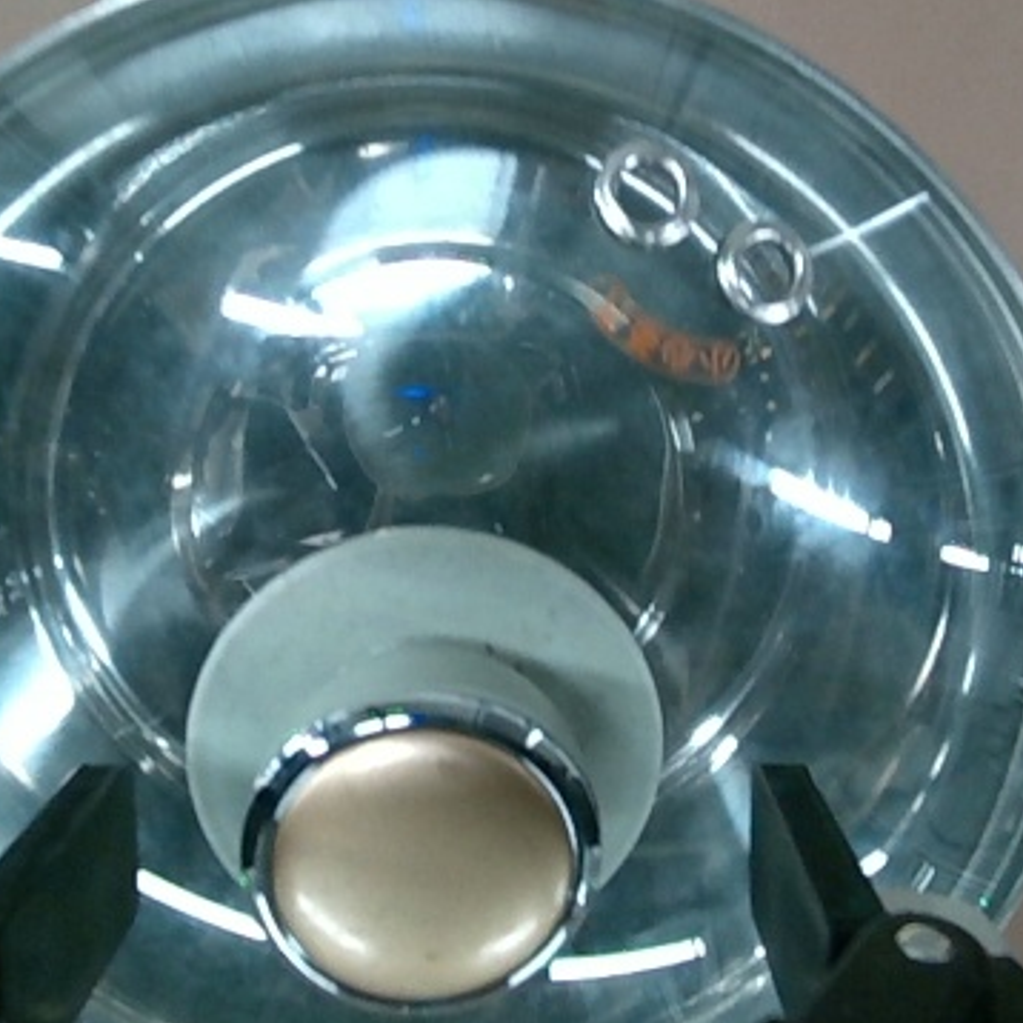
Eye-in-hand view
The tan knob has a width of 3.7 centimeters.
